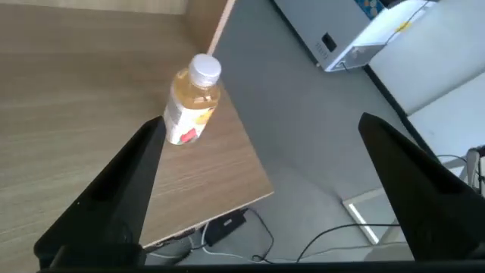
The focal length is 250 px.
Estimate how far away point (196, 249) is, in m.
1.087
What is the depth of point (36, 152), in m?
0.353
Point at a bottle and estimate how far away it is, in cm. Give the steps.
Position in the image: (194, 95)
Edge pixels: (170, 89), (213, 110)
Apparent size = √((213 − 170)² + (110 − 89)²) = 48 px
Real size ≈ 6.8 cm
Depth = focal length × real size / apparent size = 250 × 6.8 / 48 = 35.4 cm
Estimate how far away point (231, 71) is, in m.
1.810
